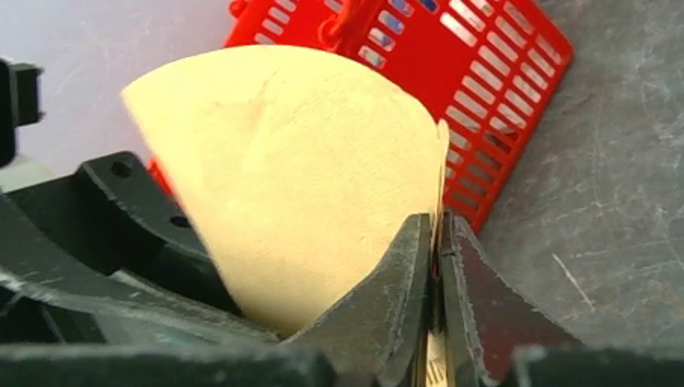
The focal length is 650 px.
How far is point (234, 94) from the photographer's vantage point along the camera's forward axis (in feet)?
0.59

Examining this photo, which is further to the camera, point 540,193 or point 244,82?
point 540,193

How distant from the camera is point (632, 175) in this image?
495 mm

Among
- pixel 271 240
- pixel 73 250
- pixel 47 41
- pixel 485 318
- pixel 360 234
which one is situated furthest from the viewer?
pixel 47 41

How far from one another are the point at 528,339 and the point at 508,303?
1.3 centimetres

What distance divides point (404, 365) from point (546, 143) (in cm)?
55.4

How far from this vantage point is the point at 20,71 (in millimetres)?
251

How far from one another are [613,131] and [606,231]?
0.09m

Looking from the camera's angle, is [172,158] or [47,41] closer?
[172,158]

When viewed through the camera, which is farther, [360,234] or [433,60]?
[433,60]

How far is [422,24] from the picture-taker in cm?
51.0

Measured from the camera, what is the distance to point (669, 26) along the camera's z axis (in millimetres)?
516

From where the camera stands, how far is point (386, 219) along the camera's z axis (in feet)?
0.53

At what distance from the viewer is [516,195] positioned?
600mm

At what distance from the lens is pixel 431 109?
54.0cm

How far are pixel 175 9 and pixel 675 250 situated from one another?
2.048 feet

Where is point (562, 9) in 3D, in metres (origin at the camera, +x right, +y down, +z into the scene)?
(0.232, -0.193, 0.647)

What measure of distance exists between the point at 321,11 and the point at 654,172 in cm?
43.8

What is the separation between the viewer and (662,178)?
47.0cm

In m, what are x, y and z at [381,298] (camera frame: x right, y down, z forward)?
(0.006, 0.015, 0.096)

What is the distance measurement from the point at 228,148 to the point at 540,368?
16.0 centimetres

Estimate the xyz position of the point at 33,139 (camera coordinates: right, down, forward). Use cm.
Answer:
(-31.7, -5.8, 73.1)

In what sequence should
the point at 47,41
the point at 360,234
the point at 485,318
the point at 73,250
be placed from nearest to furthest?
1. the point at 485,318
2. the point at 360,234
3. the point at 73,250
4. the point at 47,41
